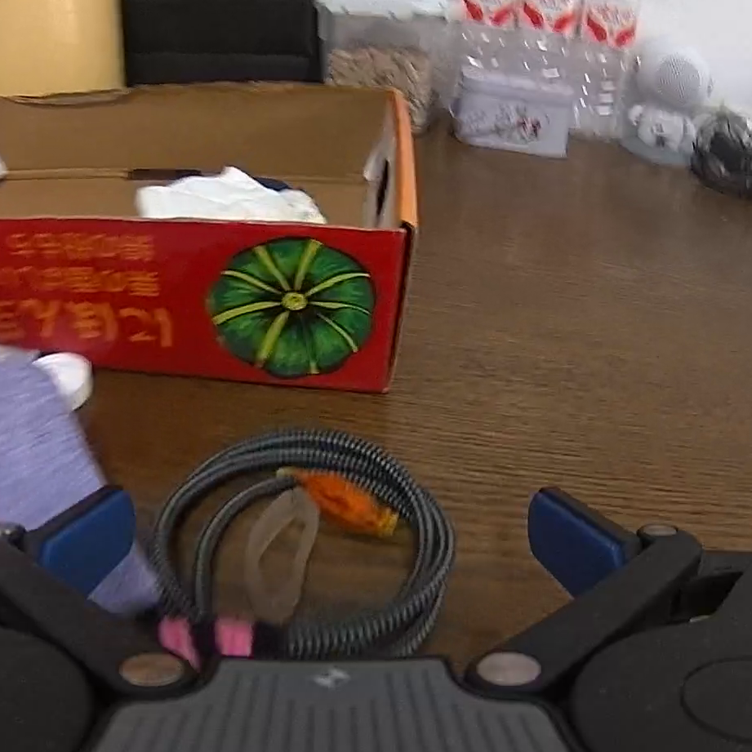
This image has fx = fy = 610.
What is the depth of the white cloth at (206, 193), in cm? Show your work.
True span ≈ 8.5 cm
Edge pixels: (137, 191), (309, 196)
Span in pixels = √((309 - 137)² + (196 - 191)²) = 172 px
Depth = focal length × true span / span in pixels = 610 × 8.5 / 172 = 30.1 cm
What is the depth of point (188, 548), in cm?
17.5
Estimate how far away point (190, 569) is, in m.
0.169
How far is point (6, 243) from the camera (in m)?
0.202
